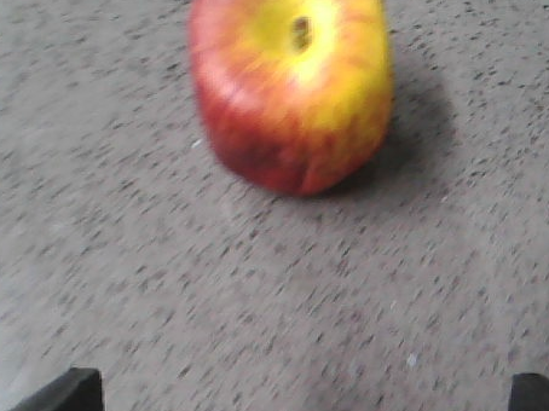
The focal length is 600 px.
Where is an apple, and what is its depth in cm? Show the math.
Location: (292, 69)
Edge pixels: (196, 94), (392, 94)
Apparent size = 392 - 196 = 196 px
Actual size: about 5.6 cm
Depth = focal length * actual size / apparent size = 600 * 5.6 / 196 = 17.1 cm
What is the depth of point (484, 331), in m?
0.213
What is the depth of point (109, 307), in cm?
20.8
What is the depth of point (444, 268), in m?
0.218
